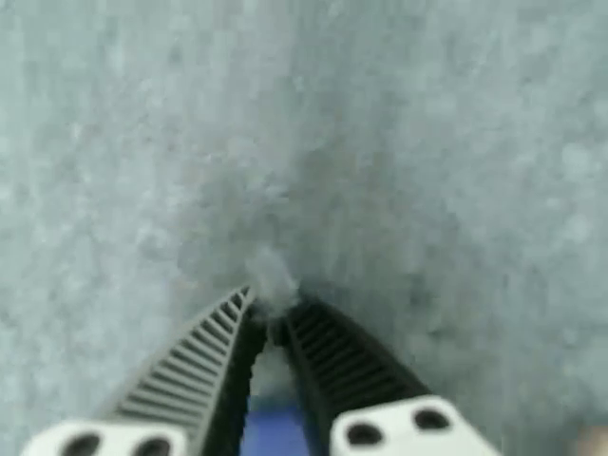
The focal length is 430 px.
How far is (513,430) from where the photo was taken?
0.10 m

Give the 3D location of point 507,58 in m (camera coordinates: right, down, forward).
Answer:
(0.047, -0.037, 0.096)

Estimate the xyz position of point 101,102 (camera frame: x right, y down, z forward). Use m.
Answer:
(-0.051, -0.032, 0.114)

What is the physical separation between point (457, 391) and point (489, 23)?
0.09 m

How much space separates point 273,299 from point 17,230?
76 millimetres

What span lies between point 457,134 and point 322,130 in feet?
0.10

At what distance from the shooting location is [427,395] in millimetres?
78

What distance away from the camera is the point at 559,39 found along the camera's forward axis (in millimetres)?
94

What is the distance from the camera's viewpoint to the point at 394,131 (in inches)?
4.02

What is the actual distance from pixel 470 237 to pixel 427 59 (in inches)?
1.66

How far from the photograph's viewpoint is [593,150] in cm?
9.5

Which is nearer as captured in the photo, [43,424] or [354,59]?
[354,59]

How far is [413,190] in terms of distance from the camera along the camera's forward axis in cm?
10.3

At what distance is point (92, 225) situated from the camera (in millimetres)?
118

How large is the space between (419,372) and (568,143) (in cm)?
6.3

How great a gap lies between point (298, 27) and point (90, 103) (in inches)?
2.27

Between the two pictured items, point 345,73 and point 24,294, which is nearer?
point 345,73

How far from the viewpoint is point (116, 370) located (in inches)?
4.69

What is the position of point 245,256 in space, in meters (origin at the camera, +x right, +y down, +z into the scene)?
(-0.013, 0.009, 0.111)

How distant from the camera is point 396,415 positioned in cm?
7.2
